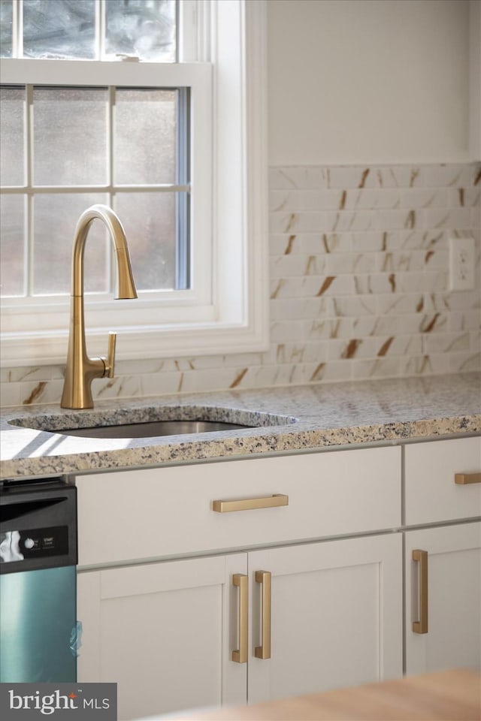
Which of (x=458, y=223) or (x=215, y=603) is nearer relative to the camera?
(x=215, y=603)

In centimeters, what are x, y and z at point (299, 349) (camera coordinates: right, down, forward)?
(16, -3, 443)

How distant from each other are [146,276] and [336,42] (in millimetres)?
809

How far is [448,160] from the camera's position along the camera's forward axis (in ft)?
15.2

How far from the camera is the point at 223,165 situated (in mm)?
4382

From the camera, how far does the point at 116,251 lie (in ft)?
11.5

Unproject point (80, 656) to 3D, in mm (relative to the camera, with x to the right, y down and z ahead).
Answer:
(-295, 547, 3005)

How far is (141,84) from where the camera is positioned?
4.25m

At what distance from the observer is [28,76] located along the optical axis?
4062 mm

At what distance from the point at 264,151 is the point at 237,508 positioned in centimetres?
138

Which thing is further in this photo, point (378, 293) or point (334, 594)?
point (378, 293)

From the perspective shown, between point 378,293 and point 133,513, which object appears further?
point 378,293

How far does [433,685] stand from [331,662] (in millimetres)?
2061

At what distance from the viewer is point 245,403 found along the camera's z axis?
3.90m

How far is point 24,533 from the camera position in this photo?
291 cm

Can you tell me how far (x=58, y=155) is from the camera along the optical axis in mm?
4172

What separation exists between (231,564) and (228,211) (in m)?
1.42

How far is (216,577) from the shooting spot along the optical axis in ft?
10.4

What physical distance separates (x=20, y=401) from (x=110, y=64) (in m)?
0.92

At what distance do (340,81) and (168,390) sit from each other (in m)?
0.97

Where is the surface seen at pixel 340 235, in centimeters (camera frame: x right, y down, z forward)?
(27, -34, 445)
